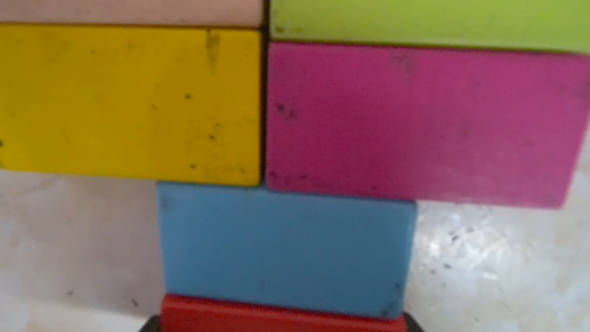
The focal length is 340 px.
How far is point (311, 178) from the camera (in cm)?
7.0
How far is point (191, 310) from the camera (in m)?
0.082
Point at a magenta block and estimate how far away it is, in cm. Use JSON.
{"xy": [392, 121], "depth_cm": 6.5}
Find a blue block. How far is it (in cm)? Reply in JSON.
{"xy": [259, 245], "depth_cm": 7.6}
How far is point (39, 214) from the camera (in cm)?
9.6
